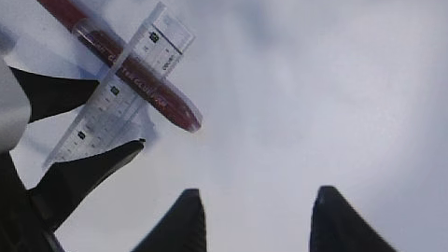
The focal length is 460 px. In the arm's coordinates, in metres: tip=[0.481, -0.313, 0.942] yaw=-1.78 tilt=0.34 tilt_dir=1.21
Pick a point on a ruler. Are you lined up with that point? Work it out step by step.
Ruler: pixel (113, 94)
Spot straight below the gripper: (339, 58)
Gap right in the picture ~ -0.140 m
Gap up in the picture ~ -0.034 m
Picture right, in the arm's axes = (cos(yaw), sin(yaw)) = (cos(-1.78), sin(-1.78)) = (-0.208, -0.978)
Picture up, in the arm's axes = (-sin(yaw), cos(yaw)) = (0.978, -0.208)
Move = gap right * picture right + gap up * picture up = -0.140 * (-0.208, -0.978) + (-0.034) * (0.978, -0.208) = (-0.004, 0.144) m
New position = tip + move = (0.481, -0.313) + (-0.004, 0.144) = (0.477, -0.169) m
Length of the move = sqrt((-0.004)**2 + 0.144**2) = 0.144 m
Lined up (within 0.02 m)? 0.144 >= 0.02, so no
